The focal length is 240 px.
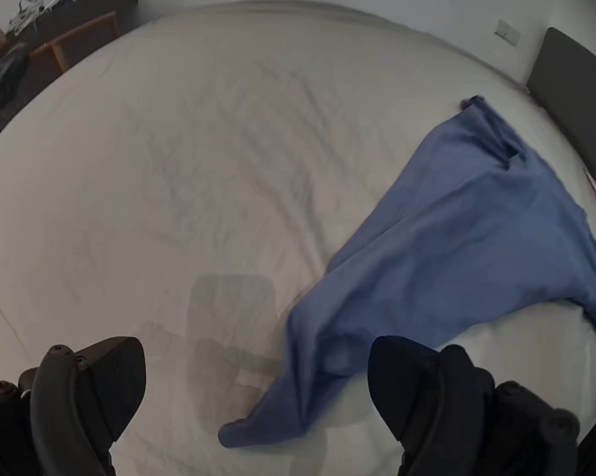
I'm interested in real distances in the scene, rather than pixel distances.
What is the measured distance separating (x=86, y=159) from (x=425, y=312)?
352 mm

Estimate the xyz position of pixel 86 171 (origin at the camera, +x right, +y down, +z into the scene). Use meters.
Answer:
(-0.215, -0.068, 0.174)

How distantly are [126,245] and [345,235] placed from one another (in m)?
0.16

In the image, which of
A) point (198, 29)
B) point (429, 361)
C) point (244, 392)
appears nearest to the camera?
point (429, 361)

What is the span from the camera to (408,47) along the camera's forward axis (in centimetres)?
51.8

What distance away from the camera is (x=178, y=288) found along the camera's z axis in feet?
0.45

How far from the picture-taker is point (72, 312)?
0.11 meters

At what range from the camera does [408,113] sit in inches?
11.07

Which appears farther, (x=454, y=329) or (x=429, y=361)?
(x=454, y=329)

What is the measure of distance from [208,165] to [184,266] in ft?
0.31

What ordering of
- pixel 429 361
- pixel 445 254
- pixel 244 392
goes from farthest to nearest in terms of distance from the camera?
pixel 445 254
pixel 244 392
pixel 429 361

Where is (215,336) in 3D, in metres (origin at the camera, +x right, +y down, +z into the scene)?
(-0.047, 0.059, 0.128)

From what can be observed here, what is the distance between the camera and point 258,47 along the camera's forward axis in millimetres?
361

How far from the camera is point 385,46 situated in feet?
1.56

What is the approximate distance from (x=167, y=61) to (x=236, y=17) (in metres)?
0.45

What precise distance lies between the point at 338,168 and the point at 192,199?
0.13 m

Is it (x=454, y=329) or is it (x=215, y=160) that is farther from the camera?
(x=215, y=160)

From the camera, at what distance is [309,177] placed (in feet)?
0.64

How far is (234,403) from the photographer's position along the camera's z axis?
111 millimetres

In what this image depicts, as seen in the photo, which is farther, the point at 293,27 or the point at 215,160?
the point at 293,27

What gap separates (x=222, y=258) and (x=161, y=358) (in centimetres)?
7.6

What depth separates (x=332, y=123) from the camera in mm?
242

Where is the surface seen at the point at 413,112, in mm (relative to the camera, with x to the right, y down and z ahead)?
(168, -170, 285)
